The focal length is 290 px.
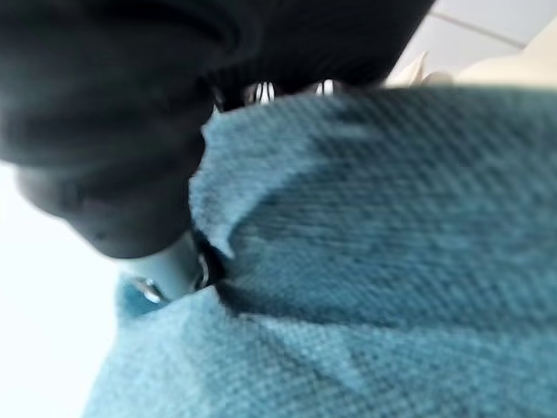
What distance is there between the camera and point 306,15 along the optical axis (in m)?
0.06

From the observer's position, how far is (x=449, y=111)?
0.229 feet

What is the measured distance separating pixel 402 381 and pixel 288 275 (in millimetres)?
37

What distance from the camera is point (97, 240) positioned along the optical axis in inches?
2.81

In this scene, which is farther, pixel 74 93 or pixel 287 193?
pixel 287 193

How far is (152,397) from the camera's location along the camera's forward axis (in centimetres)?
8.5

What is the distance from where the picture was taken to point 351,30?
6.1 cm

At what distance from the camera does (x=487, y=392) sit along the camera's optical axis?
6.3 cm

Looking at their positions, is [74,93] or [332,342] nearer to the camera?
[74,93]

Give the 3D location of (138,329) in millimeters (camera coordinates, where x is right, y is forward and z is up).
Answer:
(-56, 112, -48)

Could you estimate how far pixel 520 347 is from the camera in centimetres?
6.4

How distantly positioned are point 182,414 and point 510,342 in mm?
85

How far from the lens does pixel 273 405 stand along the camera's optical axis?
2.69 inches

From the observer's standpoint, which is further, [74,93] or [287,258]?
[287,258]

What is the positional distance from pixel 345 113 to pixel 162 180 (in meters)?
0.05

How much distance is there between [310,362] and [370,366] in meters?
0.01

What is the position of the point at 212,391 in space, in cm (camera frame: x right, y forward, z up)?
(-1.8, 7.7, -5.1)

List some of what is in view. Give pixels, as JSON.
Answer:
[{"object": "cushion", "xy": [402, 266]}]
